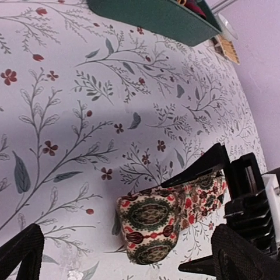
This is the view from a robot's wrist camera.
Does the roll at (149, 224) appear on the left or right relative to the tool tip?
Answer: Right.
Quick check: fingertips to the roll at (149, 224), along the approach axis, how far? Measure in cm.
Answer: 4.7 cm.
